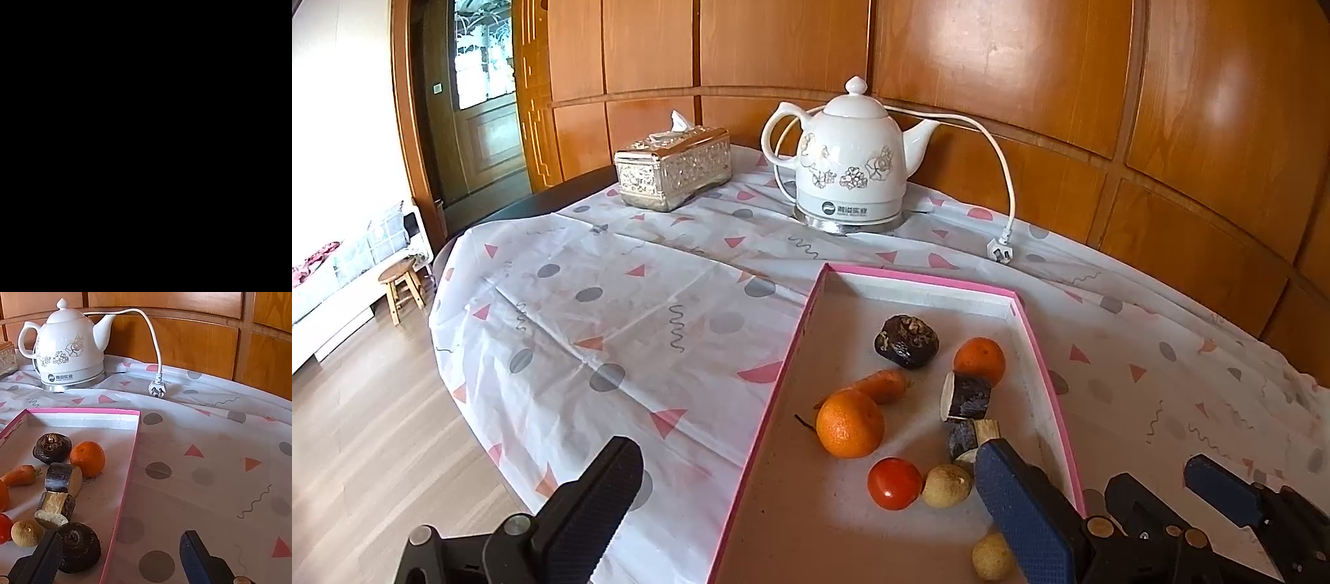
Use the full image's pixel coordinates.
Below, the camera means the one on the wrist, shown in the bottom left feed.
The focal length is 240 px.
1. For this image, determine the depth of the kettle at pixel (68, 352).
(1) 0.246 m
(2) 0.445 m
2
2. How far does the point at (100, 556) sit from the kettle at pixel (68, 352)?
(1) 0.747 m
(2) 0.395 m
2
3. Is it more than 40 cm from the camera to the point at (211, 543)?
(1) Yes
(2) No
2
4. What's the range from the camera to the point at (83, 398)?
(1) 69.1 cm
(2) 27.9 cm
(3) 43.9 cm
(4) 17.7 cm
3
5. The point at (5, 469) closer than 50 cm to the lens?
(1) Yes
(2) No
1
